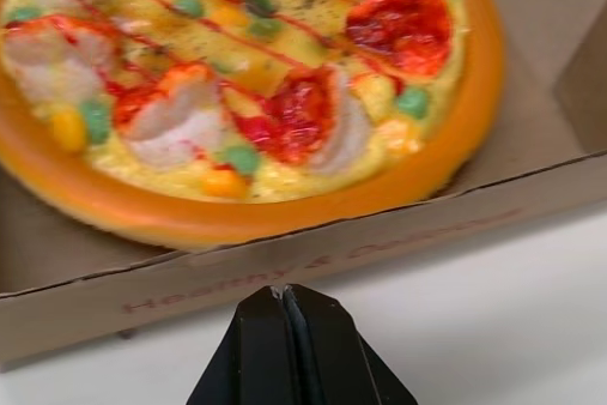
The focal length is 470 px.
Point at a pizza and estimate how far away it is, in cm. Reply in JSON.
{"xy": [247, 85], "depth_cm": 12.8}
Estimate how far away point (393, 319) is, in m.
0.12
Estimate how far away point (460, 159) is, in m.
0.12
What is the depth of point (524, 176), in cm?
10.0
